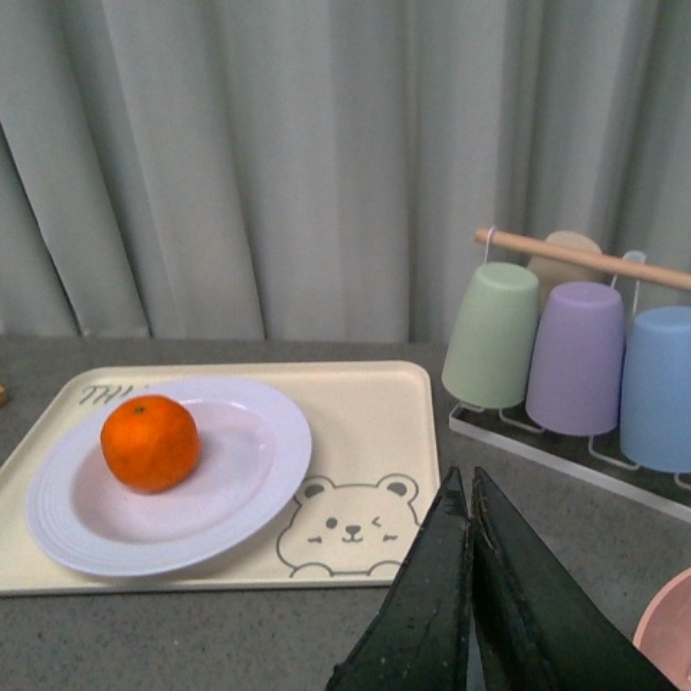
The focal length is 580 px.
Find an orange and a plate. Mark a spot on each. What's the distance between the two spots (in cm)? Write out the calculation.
Orange: pixel (148, 438), depth ≈ 45.0 cm
Plate: pixel (101, 529), depth ≈ 43.2 cm
Gap across the image ≈ 7.2 cm
Depth gap = 45.0 − 43.2 = 1.8 cm
Distance = √(gap across the image² + depth gap²) = √(7.2² + 1.8²) = 7.4 cm
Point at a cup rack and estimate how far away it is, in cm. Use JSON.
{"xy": [590, 459], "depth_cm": 50.1}
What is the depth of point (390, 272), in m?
0.645
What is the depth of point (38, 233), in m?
0.632
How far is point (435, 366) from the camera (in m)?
0.653
